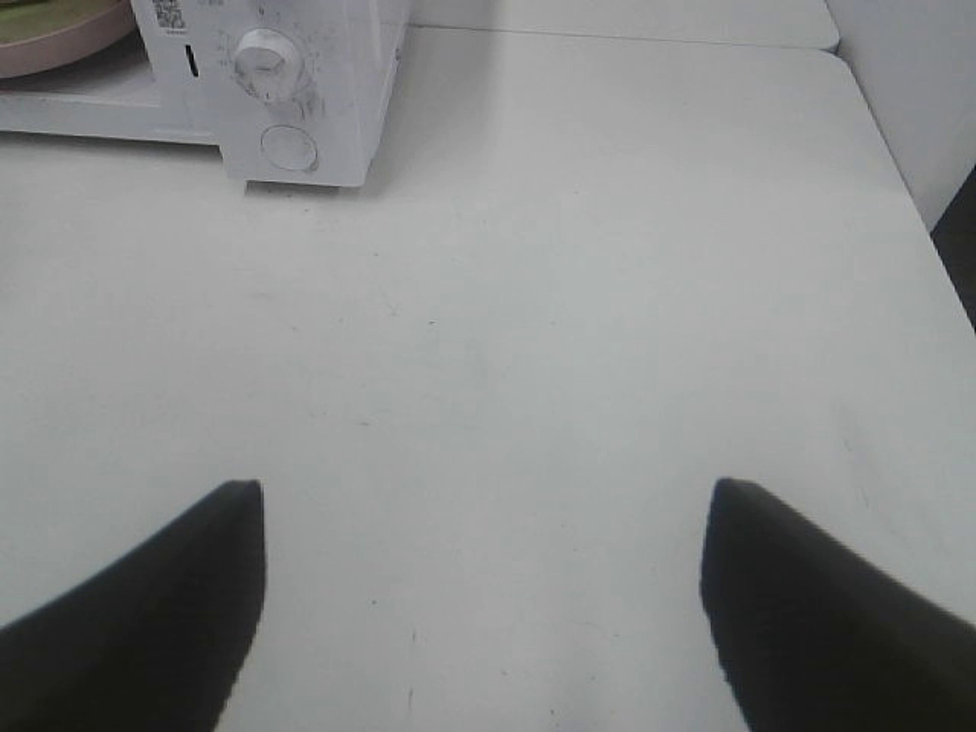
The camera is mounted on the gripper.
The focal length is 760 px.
What lateral and vertical jog brings the TCP onto the line toward the round knob at pixel (269, 64)?
[1] right: 5 inches, down: 2 inches
[2] right: 5 inches, up: 2 inches
[3] left: 5 inches, up: 2 inches
[4] left: 5 inches, down: 2 inches
3
how far r the fingers from the round button at pixel (290, 148)
[1] 33 inches
[2] 17 inches
[3] 8 inches
[4] 4 inches
2
At what distance from the camera does the round knob at pixel (269, 64) appear?
[1] 17 inches
[2] 9 inches
1
